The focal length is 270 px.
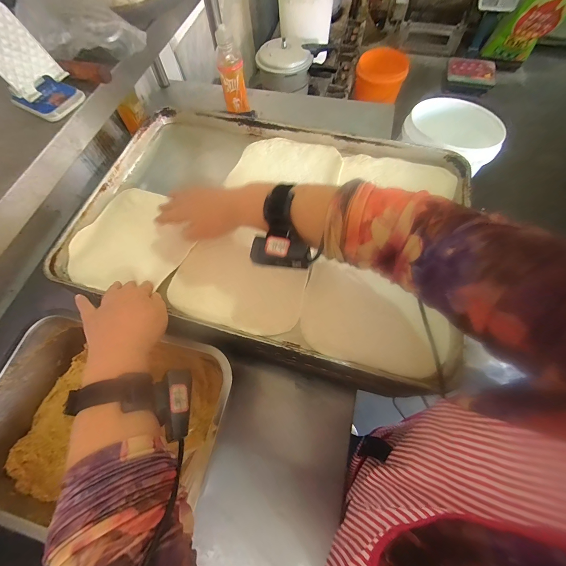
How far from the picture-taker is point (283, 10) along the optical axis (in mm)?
1361

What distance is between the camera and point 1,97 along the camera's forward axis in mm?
436

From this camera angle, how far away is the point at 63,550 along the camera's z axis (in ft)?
0.571

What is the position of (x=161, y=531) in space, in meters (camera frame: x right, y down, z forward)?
(-0.090, 0.183, 0.199)

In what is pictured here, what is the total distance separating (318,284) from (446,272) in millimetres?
185

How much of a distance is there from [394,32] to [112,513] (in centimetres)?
301.9

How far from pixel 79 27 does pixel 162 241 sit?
355 mm

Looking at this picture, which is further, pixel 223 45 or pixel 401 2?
pixel 401 2

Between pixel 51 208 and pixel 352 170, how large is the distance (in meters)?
0.752

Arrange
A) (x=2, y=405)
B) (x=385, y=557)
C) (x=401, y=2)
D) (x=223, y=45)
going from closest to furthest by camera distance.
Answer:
1. (x=385, y=557)
2. (x=2, y=405)
3. (x=223, y=45)
4. (x=401, y=2)

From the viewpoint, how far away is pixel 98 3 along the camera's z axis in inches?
17.01

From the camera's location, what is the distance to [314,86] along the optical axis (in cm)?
157.0

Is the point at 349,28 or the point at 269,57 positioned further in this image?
the point at 349,28

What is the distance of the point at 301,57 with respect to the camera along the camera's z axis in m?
1.314

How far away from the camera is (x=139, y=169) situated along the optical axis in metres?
0.519

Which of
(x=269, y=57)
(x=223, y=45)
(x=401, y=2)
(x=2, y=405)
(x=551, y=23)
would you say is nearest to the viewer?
(x=2, y=405)

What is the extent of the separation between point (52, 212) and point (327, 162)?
0.711 meters

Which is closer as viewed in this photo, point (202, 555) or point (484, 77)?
point (202, 555)

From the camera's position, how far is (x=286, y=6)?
1.343m

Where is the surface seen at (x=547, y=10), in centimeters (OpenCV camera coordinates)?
(157.0, -161.9, 159.0)

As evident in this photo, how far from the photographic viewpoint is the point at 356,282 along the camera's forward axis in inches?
15.38

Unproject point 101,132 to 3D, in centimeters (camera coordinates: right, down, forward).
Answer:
(-53.6, -44.8, 79.4)

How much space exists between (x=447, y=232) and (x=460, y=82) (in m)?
2.547
